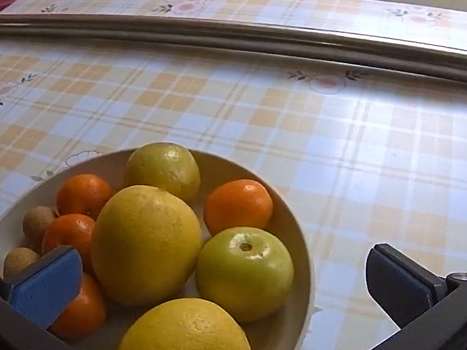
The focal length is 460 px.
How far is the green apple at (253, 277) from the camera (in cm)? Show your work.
True span ≈ 4.7 cm
Opposite edges: (204, 244), (286, 299)
Apparent span = √((286 − 204)² + (299 − 244)²) = 99 px
Distance from the camera = focal length × true span / apparent span = 460 × 4.7 / 99 = 21.8 cm
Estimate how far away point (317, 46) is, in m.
0.39
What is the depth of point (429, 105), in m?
0.34
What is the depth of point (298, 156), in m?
0.32
